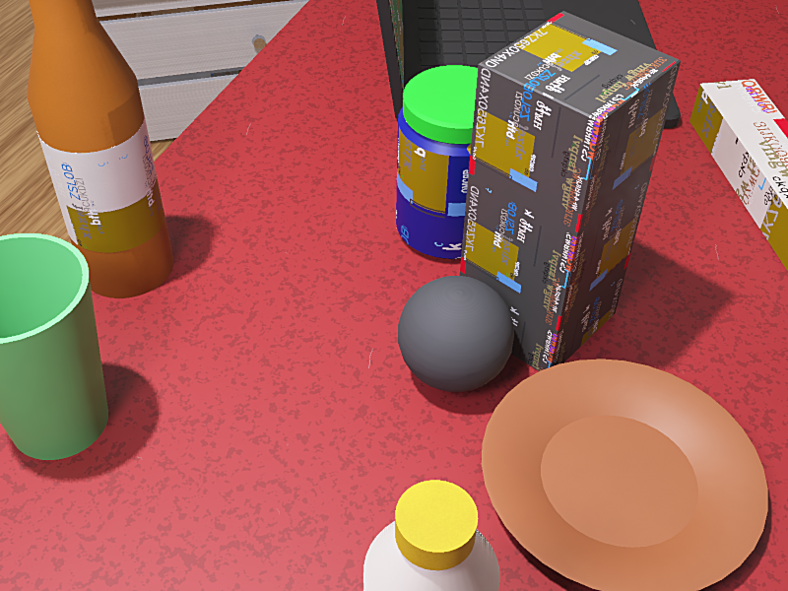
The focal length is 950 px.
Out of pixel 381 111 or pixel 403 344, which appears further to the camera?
pixel 381 111

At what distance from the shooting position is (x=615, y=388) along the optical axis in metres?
0.550

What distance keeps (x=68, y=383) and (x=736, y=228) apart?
0.453m

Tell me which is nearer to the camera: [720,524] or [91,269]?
[720,524]

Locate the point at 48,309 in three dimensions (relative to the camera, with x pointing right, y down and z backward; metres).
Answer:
(-0.188, 0.008, -0.520)

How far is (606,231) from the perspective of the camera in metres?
0.517

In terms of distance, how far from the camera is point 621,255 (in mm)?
557

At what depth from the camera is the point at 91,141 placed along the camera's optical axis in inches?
20.62

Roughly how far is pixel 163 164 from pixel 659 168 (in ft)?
1.212

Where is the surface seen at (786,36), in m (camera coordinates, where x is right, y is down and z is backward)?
(0.350, -0.230, -0.849)

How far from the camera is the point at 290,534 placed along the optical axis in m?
0.493

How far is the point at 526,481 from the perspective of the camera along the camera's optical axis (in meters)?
0.507

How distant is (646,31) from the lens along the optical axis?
2.722 feet

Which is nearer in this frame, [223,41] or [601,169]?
[601,169]

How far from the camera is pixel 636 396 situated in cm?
54.7

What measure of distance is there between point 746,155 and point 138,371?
439 millimetres

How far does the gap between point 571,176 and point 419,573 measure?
21.4 centimetres
